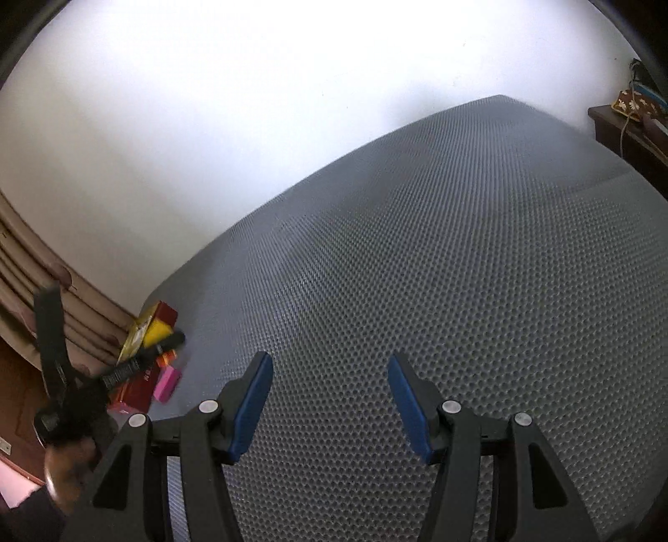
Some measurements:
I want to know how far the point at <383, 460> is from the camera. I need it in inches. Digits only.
5.2
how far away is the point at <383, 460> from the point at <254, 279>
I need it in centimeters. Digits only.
28.7
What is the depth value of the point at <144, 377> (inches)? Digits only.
13.6
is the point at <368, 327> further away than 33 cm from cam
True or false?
False.
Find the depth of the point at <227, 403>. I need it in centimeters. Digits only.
7.8
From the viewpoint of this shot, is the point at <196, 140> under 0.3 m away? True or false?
False.
